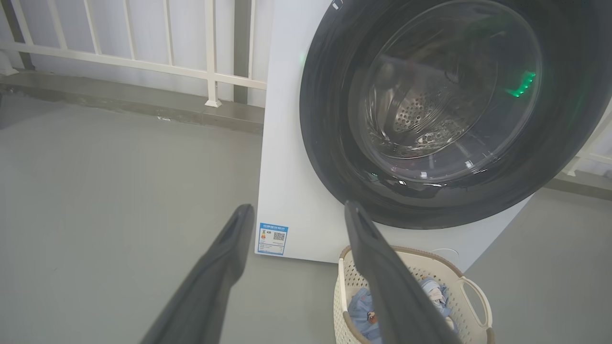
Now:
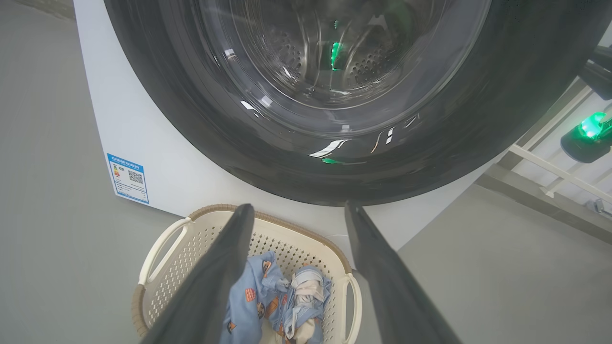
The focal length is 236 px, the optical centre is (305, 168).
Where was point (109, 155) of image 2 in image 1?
[261, 223]
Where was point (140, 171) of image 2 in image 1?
[285, 231]
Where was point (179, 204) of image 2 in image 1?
[310, 250]
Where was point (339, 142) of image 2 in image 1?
[444, 183]
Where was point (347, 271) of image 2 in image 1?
[459, 275]
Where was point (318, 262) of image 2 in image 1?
[428, 274]
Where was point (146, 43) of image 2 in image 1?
[324, 148]
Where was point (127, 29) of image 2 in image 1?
[313, 142]
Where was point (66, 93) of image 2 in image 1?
[167, 177]
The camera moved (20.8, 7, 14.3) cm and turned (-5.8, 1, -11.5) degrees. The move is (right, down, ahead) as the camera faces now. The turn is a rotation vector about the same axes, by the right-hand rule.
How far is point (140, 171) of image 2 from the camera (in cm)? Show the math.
In image 1: (285, 231)
Lens distortion: small
Corrected for the turn = (285, 231) rotated by (5.8, -1, 11.5) degrees = (272, 201)
Disparity in x = 272 - 140 = 132 px
Pixels from centre = 272 - 305 = -33 px
Depth = (focal length × move right - pixels from centre × move ahead) / disparity = (236 × 20.8 - (-33) × 14.3) / 132 = (4908.8 - (-471.9)) / 132 = 5380.7 / 132 = 40.8 cm
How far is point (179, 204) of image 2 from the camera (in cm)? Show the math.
In image 1: (310, 250)
Lens distortion: small
Corrected for the turn = (310, 250) rotated by (5.8, -1, 11.5) degrees = (292, 223)
Disparity in x = 292 - 179 = 113 px
Pixels from centre = 292 - 305 = -13 px
Depth = (focal length × move right - pixels from centre × move ahead) / disparity = (236 × 20.8 - (-13) × 14.3) / 113 = (4908.8 - (-185.9)) / 113 = 5094.7 / 113 = 45.1 cm
